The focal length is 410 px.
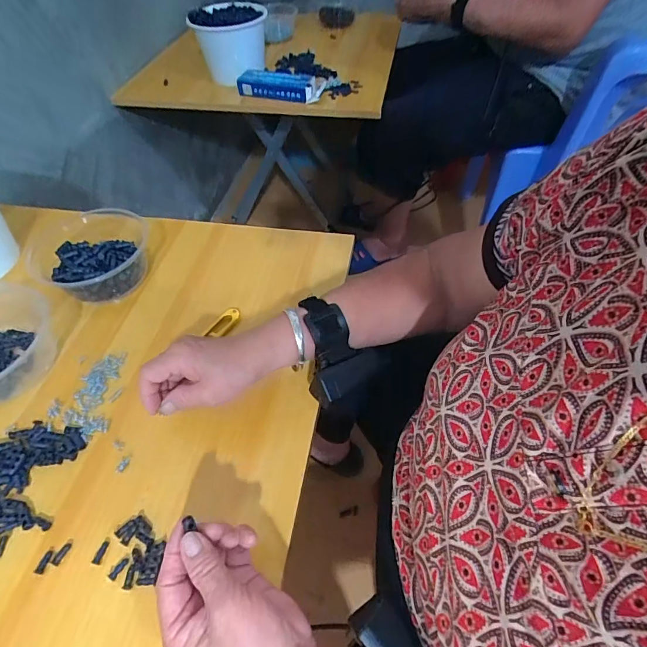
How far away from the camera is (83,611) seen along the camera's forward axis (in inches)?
11.73

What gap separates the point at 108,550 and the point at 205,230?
0.375 meters

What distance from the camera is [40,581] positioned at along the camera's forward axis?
1.017 ft

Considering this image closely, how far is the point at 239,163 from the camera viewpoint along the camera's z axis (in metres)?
1.190

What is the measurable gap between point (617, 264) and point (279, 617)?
0.276 m

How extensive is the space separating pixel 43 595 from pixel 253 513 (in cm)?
16.1

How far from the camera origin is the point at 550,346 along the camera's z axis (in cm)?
21.3

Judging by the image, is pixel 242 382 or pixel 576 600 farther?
pixel 242 382

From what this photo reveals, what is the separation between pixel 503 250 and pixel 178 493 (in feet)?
1.065

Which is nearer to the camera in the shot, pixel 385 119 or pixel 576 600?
pixel 576 600

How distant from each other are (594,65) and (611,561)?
2.333 ft

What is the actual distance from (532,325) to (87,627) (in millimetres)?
366

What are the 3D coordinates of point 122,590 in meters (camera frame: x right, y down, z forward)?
(-0.151, 0.200, 0.305)

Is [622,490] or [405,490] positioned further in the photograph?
[405,490]

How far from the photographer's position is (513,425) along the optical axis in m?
0.219

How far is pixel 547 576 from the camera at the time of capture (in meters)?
0.176

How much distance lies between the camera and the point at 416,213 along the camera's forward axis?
1198mm

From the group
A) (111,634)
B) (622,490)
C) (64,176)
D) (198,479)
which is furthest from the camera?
(64,176)

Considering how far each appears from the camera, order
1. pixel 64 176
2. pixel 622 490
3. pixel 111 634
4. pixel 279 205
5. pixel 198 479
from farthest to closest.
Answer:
pixel 279 205 → pixel 64 176 → pixel 198 479 → pixel 111 634 → pixel 622 490

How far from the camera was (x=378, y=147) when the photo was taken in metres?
0.830

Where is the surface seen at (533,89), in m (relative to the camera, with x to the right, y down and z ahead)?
(0.336, -0.374, 0.651)

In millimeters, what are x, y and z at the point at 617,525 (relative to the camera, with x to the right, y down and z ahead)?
(116, 80, 160)

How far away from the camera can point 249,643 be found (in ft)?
0.757
